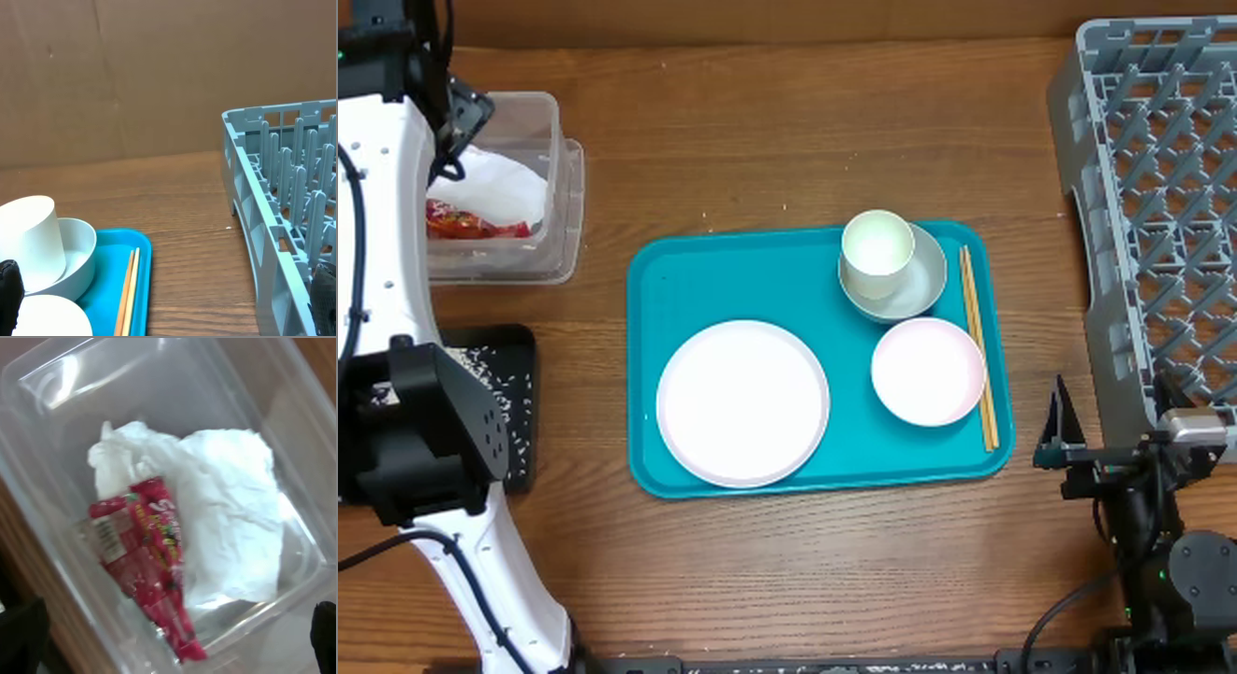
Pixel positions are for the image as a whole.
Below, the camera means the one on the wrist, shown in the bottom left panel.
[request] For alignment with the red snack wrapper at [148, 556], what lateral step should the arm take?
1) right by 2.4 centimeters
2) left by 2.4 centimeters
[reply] 2) left by 2.4 centimeters
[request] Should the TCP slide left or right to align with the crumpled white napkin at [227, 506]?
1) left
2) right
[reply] 2) right
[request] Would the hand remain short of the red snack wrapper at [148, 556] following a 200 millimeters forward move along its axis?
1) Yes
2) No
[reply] 2) No
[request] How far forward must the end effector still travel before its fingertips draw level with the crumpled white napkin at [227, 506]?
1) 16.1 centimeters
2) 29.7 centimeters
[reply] 1) 16.1 centimeters
